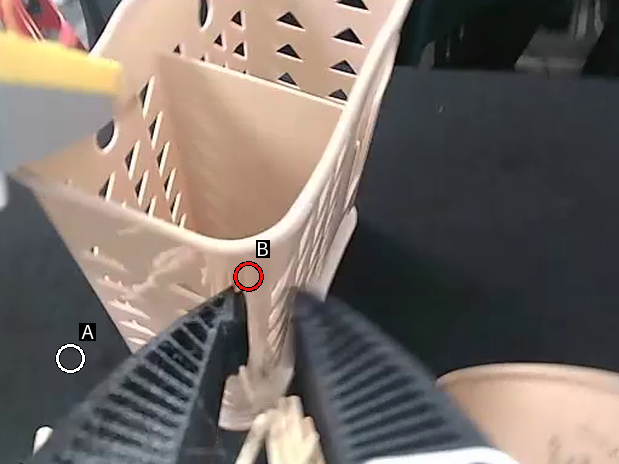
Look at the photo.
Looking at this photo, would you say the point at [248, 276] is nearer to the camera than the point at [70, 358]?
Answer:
yes
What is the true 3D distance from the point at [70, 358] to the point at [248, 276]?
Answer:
19.5 cm
